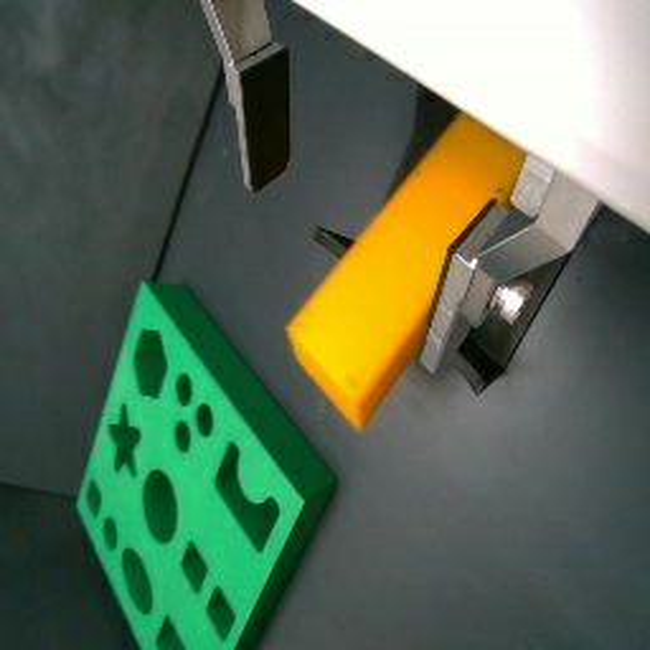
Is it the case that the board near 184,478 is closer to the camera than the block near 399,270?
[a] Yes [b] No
b

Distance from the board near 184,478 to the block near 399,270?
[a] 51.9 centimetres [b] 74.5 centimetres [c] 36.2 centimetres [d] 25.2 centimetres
d

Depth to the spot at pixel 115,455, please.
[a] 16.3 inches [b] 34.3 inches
a

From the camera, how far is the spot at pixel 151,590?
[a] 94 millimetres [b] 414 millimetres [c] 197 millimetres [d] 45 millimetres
b

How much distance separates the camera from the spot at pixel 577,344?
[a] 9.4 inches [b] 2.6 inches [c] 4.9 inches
a

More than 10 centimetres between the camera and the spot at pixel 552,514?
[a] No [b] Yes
b

